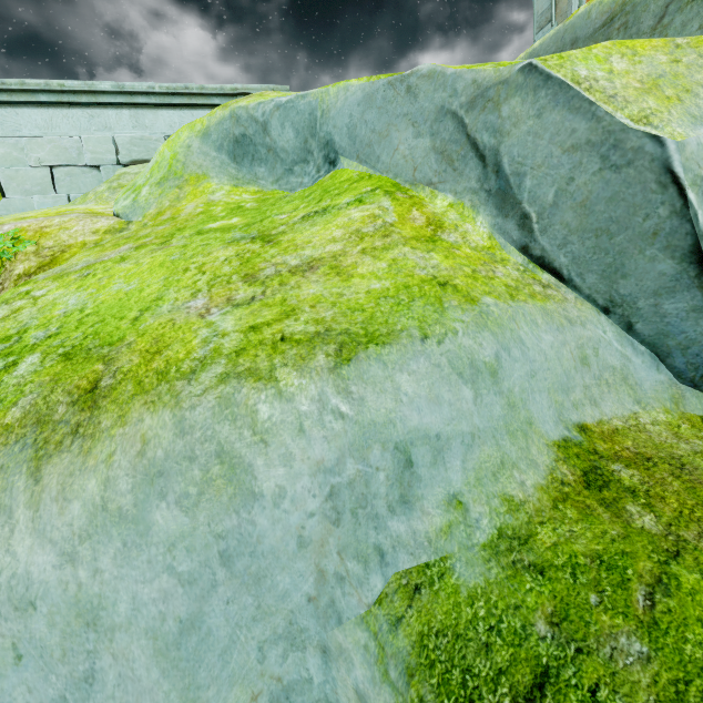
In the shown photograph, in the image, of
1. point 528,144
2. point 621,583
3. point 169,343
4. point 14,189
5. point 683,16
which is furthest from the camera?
point 14,189

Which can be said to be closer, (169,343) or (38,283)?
(169,343)

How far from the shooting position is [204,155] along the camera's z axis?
13.2ft

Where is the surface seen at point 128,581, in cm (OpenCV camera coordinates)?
(-67, 69, 107)

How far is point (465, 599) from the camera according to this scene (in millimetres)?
1088

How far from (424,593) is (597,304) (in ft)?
5.17

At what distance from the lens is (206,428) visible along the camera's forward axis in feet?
3.79

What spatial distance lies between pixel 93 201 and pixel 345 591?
603 centimetres

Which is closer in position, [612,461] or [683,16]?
[612,461]

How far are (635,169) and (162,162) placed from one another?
4.59m

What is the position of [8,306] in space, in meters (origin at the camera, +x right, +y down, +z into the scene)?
(-2.12, -0.28, 2.20)

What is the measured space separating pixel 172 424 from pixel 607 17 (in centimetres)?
565

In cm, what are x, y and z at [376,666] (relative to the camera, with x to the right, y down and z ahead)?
(8, 98, 110)

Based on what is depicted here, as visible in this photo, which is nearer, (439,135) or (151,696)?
(151,696)

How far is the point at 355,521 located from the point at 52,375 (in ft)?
4.42

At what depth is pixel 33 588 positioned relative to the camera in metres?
1.05

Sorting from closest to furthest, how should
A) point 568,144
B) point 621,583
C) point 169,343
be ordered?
1. point 621,583
2. point 169,343
3. point 568,144

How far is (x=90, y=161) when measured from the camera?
18.5ft

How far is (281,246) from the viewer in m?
2.09

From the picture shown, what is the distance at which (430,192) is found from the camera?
249 centimetres

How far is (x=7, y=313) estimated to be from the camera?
2.11 m

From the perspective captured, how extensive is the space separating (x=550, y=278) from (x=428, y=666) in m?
1.78

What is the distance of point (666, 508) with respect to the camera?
4.11 ft
